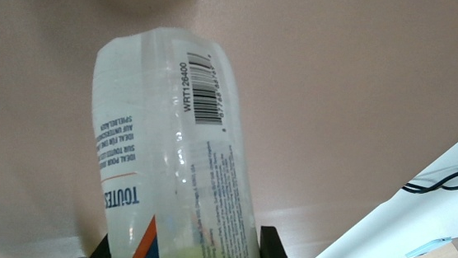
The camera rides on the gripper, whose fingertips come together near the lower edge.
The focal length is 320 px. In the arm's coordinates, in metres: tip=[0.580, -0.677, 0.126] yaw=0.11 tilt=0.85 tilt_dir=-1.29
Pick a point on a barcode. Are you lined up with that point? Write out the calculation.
Barcode: at (205, 85)
Where the gripper would land if lowered straight down: (165, 75)
Offset right in the picture ≈ 0.016 m
Offset up in the picture ≈ 0.074 m (measured in the arm's xy plane; from this camera angle, the point appears below the landing spot)
Picture right, in the arm's axes = (cos(yaw), sin(yaw)) = (cos(0.11), sin(0.11)) = (0.994, 0.110)
Picture up, in the arm's axes = (-sin(yaw), cos(yaw)) = (-0.110, 0.994)
Move = offset right × picture right + offset up × picture up = 0.016 × (0.994, 0.110) + 0.074 × (-0.110, 0.994) = (0.008, 0.075) m
New position = tip + move = (0.580, -0.677) + (0.008, 0.075) = (0.588, -0.602) m
Distance to move = √(0.008² + 0.075²) = 0.075 m
Lined up (within 0.02 m)? 0.075 ≥ 0.02, so no
